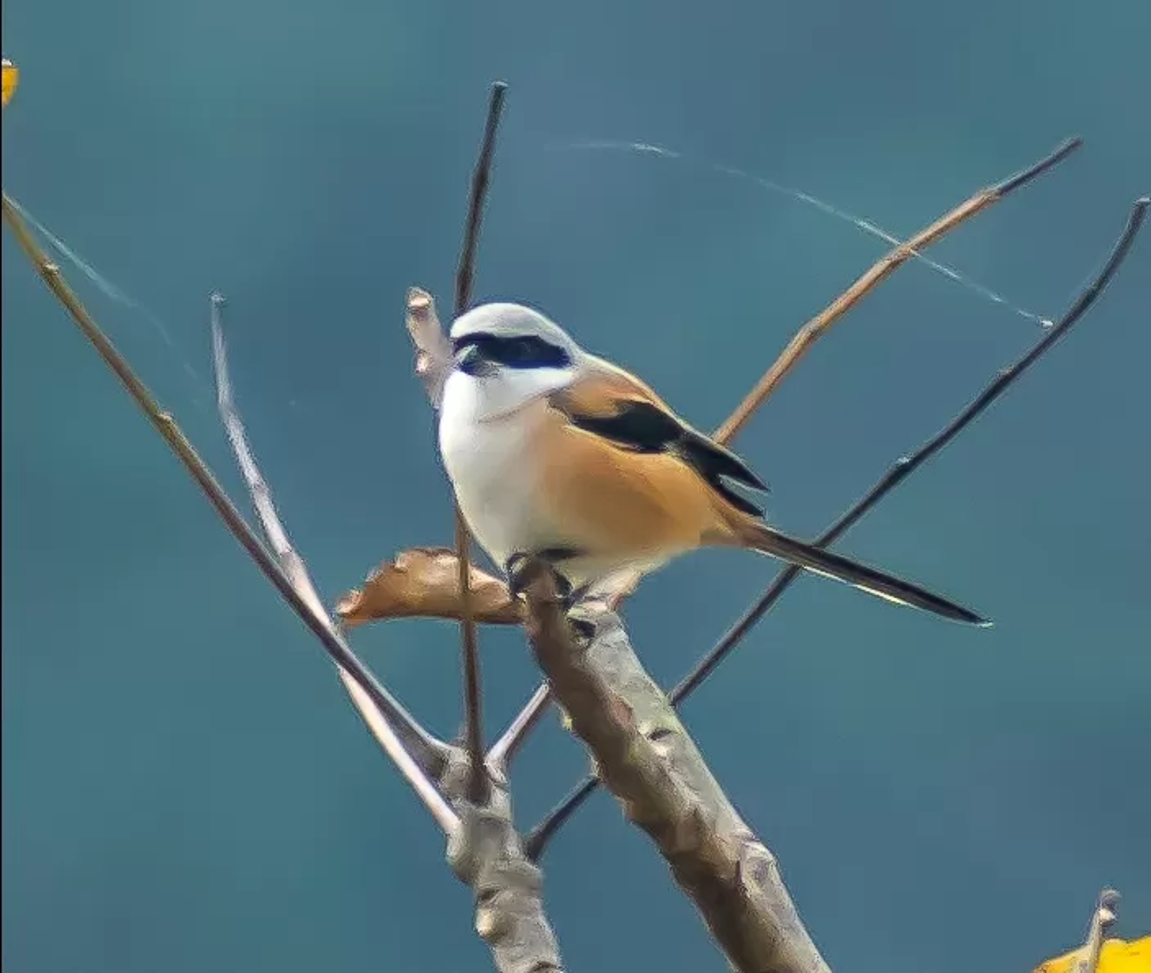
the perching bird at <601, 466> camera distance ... 70.0 centimetres
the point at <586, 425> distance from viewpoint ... 71.3 centimetres
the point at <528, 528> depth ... 69.0 centimetres
